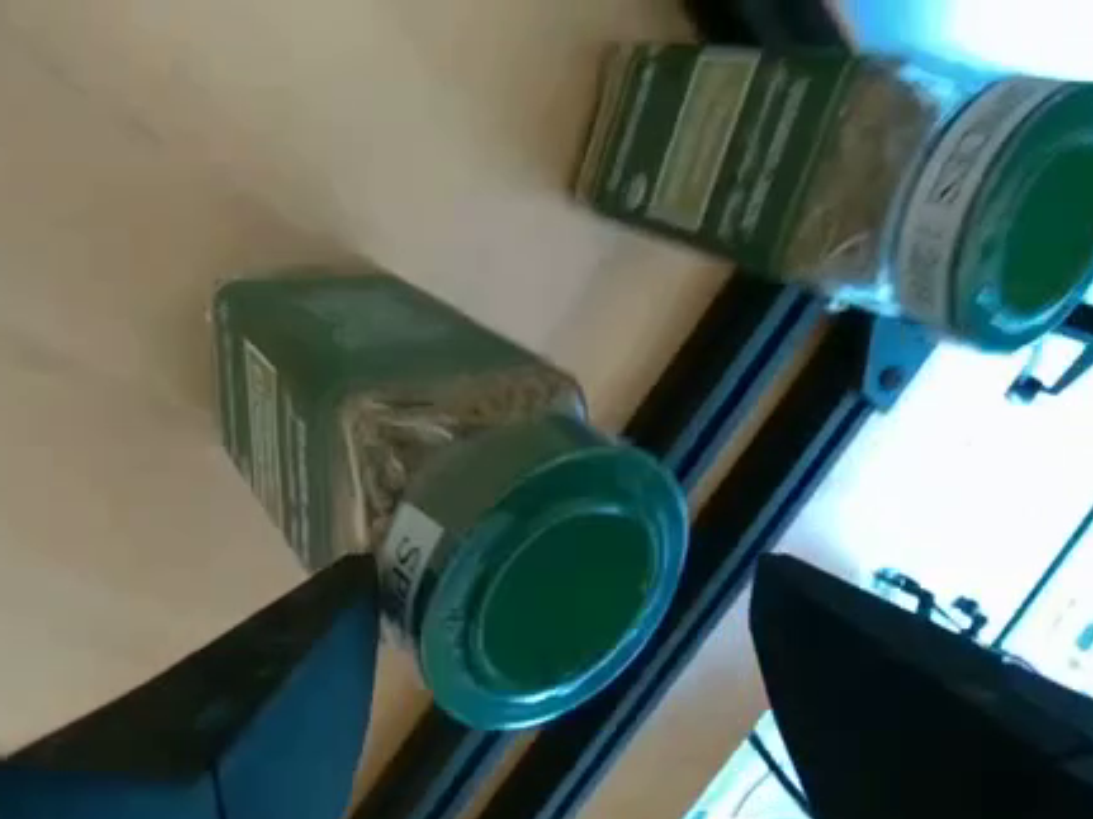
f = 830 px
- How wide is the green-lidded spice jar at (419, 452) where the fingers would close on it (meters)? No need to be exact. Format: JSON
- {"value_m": 0.04}
